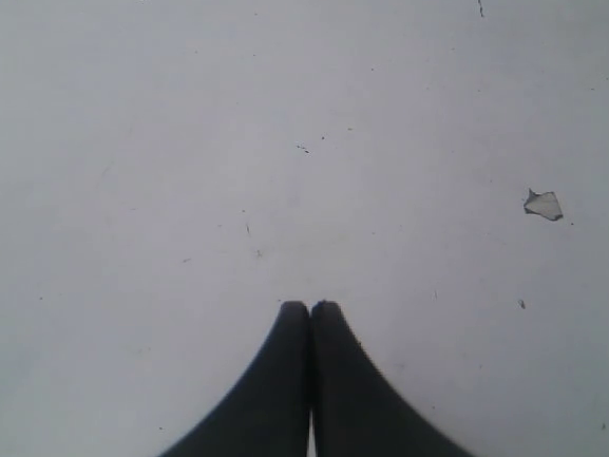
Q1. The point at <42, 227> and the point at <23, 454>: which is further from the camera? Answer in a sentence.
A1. Of the pair the point at <42, 227> and the point at <23, 454>, the one farther out is the point at <42, 227>.

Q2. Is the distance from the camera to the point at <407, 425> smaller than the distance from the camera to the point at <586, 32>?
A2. Yes.

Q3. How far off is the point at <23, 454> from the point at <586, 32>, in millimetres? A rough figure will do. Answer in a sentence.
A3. Measured point to point, the point at <586, 32> and the point at <23, 454> are 440 mm apart.

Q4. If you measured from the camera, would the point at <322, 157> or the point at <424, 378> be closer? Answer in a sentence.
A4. Of the two, the point at <322, 157> and the point at <424, 378>, the one nearest the camera is the point at <424, 378>.

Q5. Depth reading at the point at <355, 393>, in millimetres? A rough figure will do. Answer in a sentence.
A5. In this image, the depth of the point at <355, 393> is roughly 80 mm.

